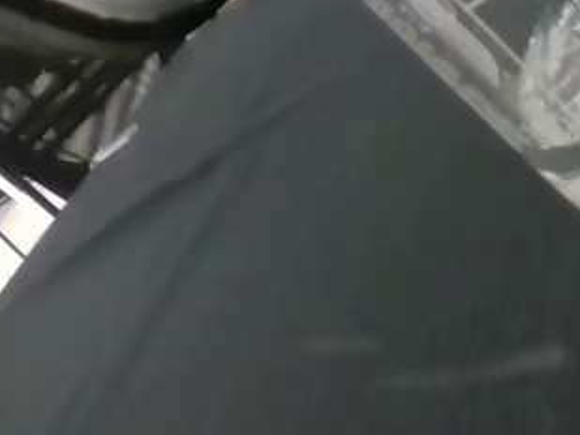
Compare the depth of the black cloth at [310, 413] and the spot at pixel [175, 413]. Which is farther? -> the spot at pixel [175, 413]
From the viewpoint of this shot, is the spot at pixel [410, 366] under 13 centimetres away? True or false? -> false
How far from the camera would you say the spot at pixel [47, 152] is? -> 209.4 centimetres
Compared with the spot at pixel [119, 308], is the spot at pixel [363, 394] farther from the camera? True or false? -> false
Is it more than 50 centimetres from the camera to the spot at pixel [458, 109]? True or false? -> false
Depth reading at the spot at pixel [359, 225]? -> 37.3 centimetres
How far is it from the black cloth at [310, 413] over to the spot at pixel [458, 109]? -> 12.8 centimetres
